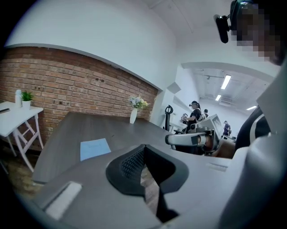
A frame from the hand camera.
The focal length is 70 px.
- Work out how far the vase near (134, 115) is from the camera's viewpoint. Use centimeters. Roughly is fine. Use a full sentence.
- Relative to the camera, the vase near (134, 115) sits at a depth of 86 cm.
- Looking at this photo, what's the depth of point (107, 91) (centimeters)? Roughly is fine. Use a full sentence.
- Seen from the camera, point (107, 91) lies at a depth of 79 cm.
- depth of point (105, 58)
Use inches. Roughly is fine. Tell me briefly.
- Along the camera's viewing axis, point (105, 58) is 22 in out.
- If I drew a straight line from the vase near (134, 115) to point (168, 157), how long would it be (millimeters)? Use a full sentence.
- As the crow flies, the vase near (134, 115) to point (168, 157) is 815 mm.
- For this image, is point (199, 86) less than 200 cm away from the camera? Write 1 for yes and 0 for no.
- 0
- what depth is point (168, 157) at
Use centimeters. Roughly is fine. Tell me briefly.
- The z-distance from the camera to point (168, 157) is 6 cm.
